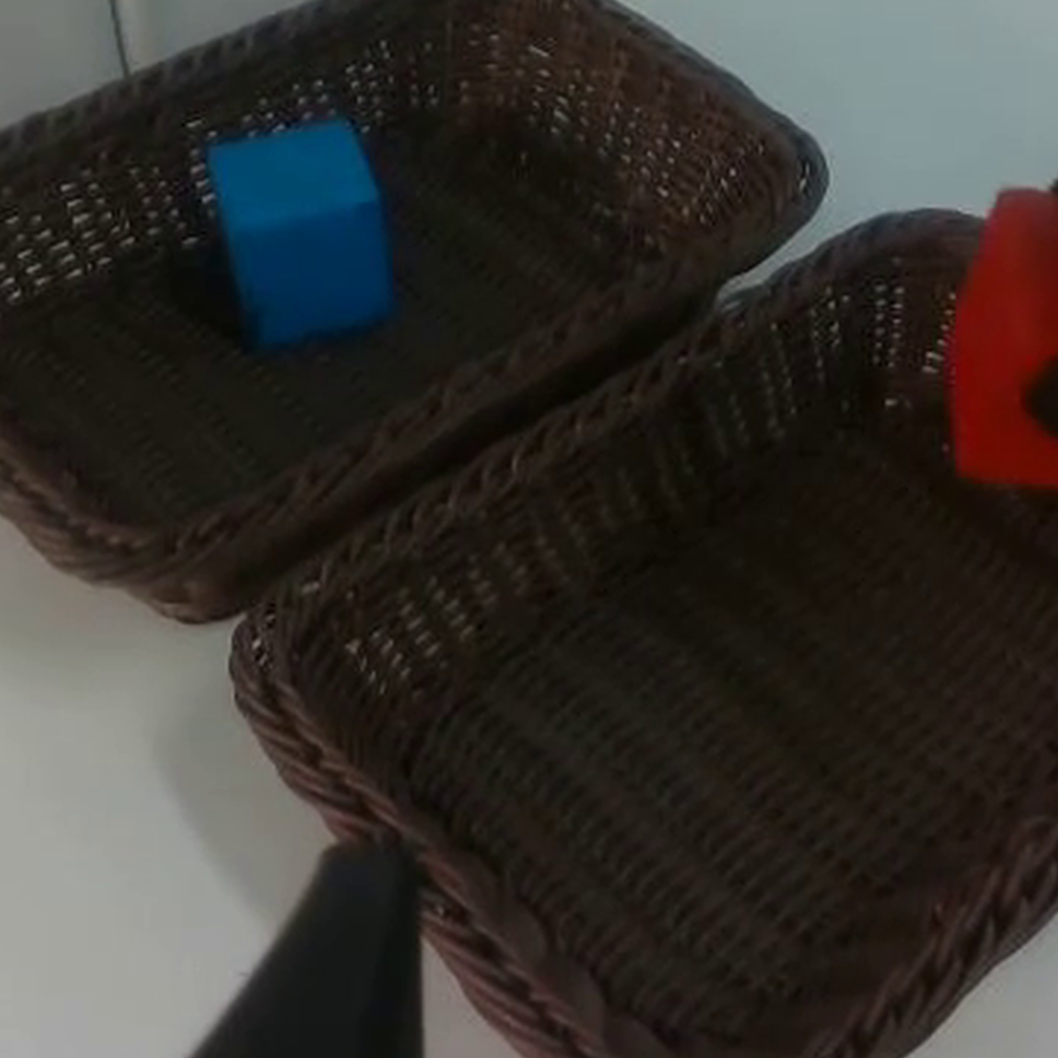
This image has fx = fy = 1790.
Q1. Seen from the wrist camera, is moving the basket seen at <745, 716> toward the blue cube seen at <297, 194> a move to the right or to the left?
A: right B: left
A1. B

Q2. Quick check: is the blue cube seen at <297, 194> more than 27 millimetres wide?
A: Yes B: No
A2. A

Q3. Relative to the basket seen at <745, 716>, is the blue cube seen at <297, 194> up or down in the image?
A: up B: down
A3. A

